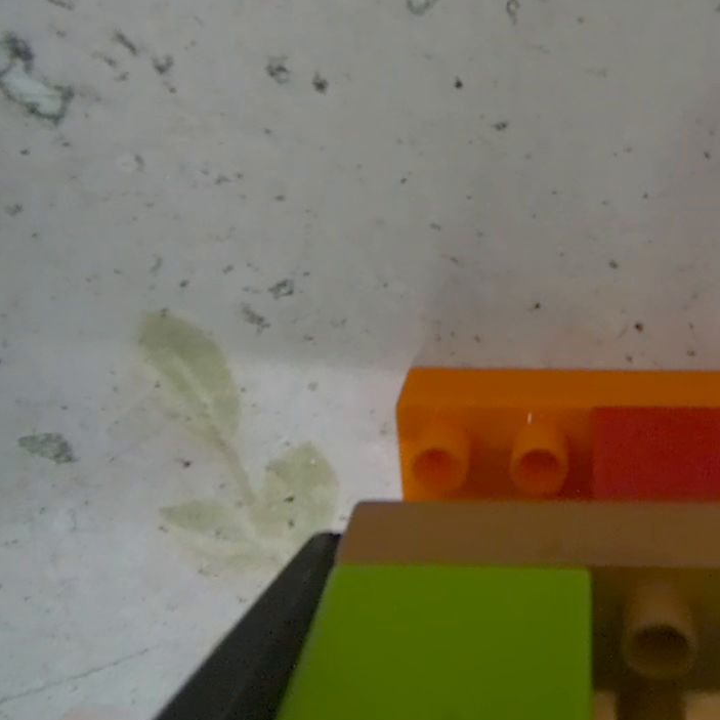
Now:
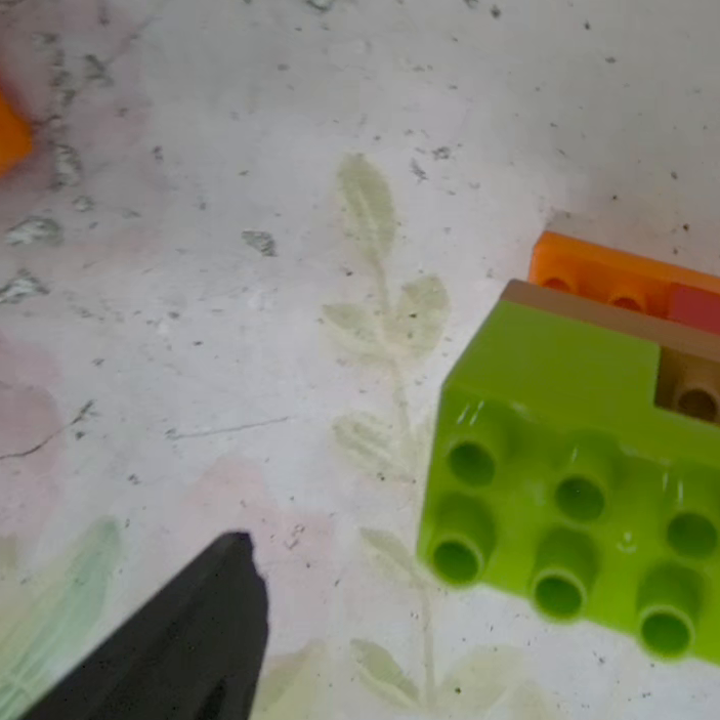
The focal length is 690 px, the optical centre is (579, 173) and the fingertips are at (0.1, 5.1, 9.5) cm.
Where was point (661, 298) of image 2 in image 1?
[586, 445]
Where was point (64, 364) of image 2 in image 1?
out of view
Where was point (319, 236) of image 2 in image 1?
[131, 424]
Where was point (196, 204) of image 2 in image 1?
out of view
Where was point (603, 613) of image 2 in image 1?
out of view
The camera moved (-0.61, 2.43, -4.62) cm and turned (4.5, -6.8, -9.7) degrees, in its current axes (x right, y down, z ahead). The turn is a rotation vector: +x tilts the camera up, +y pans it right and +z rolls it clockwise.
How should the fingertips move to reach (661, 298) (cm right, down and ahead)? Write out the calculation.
In image 1: (586, 445)
Lens distortion: small
With the camera's turn undone = (586, 445) rotated by (-4.5, 6.8, 9.7) degrees = (617, 515)
Disparity in y = 515 - 298 = 217 px
Pixels from centre = 515 - 173 = 342 px
Depth = (focal length * move down - pixels from centre * move ahead) / disparity = (690 * 2.43 - 342 * (-4.62)) / 217 = (1676.7 - (-1580.04)) / 217 = 3256.74 / 217 = 15.0 cm
Right of the camera ≈ 1.8 cm
Down from the camera ≈ 2.5 cm
From the fingertips = (right, down, depth) - fingertips = (1.8, 2.5, 15.0) - (0.1, 5.1, 9.5) = (1.7, -2.6, 5.5) cm
Is that point where the fingertips would close? no
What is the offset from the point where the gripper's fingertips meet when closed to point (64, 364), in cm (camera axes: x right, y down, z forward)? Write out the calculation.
In image 1: out of view, so can't triangulate
Depth by eye ≈ 20.0 cm
Right of the camera ≈ -15.0 cm
Down from the camera ≈ 5.2 cm
From the fingertips = (right, down, depth) - fingertips = (-15.0, 5.2, 20.0) - (0.1, 5.1, 9.5) = (-15.1, 0.1, 10.5) cm
Is that point where the fingertips would close? no
